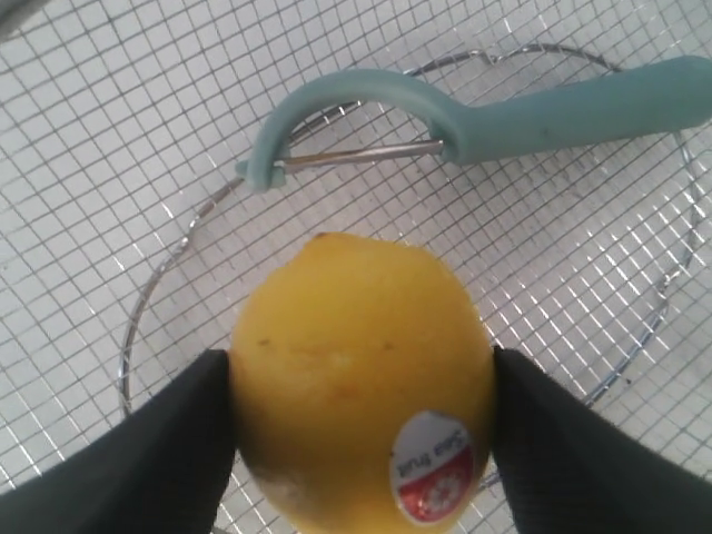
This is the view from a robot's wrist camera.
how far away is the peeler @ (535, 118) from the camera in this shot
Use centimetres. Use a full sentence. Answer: The camera sees the peeler @ (535, 118) at a depth of 17.0 centimeters.
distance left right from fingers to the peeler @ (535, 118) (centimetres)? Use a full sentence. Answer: Measured left/right from the fingertips, the peeler @ (535, 118) sits 5.4 centimeters right.
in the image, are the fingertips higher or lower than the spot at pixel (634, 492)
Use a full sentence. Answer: The fingertips are higher in the image.
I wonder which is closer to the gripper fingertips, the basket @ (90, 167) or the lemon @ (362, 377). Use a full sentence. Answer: Checking the basket @ (90, 167) against the lemon @ (362, 377), the one nearer my gripper is the lemon.
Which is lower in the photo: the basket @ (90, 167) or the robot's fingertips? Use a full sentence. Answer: In the photo, the robot's fingertips appear lower than the basket @ (90, 167).
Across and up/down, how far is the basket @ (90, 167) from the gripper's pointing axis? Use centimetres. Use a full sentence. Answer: It's 7.1 centimeters left and 4.0 centimeters up in the gripper's frame.
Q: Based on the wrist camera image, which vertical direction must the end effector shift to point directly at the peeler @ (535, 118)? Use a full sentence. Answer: For pointing at the peeler @ (535, 118), the required shift in the wrist image is up.
